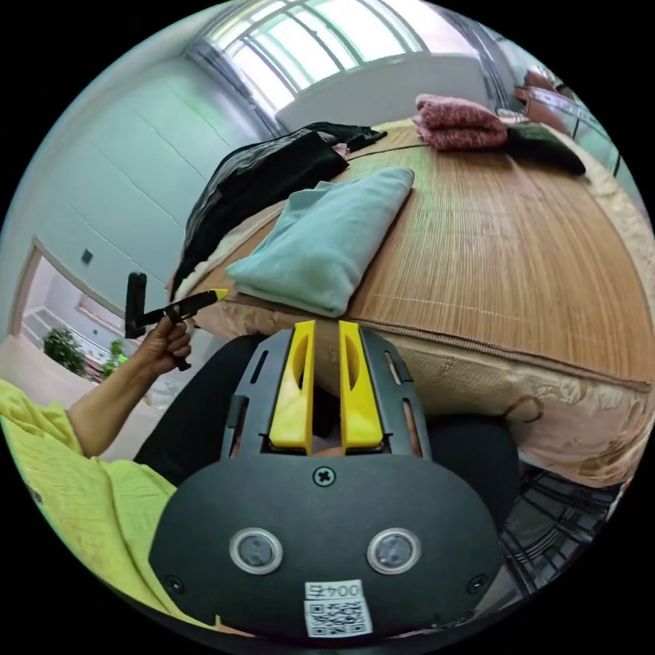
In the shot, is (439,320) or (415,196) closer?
(439,320)

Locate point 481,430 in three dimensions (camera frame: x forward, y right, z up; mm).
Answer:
(158, 179, -112)

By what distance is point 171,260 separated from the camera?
5.105 feet

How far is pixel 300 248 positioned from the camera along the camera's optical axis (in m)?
0.29

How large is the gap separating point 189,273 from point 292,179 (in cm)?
73.5

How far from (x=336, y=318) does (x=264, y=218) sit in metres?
0.64

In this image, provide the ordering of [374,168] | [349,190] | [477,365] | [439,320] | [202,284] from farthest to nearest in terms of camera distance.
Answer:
[202,284], [374,168], [349,190], [439,320], [477,365]

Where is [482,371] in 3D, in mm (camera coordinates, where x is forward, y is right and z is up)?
(166, 172, -42)

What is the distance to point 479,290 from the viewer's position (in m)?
0.20

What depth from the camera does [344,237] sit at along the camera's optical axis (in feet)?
0.87

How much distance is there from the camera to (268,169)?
2.050 ft

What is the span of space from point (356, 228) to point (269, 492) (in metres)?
0.32

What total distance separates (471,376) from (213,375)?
39.5 cm

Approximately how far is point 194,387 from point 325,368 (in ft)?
0.83

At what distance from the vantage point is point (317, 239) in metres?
0.28

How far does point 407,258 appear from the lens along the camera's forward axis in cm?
27.6

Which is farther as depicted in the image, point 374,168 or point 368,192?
point 374,168

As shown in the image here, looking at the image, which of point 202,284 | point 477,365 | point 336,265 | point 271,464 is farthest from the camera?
point 202,284

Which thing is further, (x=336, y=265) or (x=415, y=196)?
(x=415, y=196)

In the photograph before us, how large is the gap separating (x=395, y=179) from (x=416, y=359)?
0.38m

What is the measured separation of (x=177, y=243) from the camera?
1.55m

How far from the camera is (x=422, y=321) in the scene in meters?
0.22

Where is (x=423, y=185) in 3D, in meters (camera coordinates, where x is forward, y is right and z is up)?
(0.356, 0.245, 0.378)
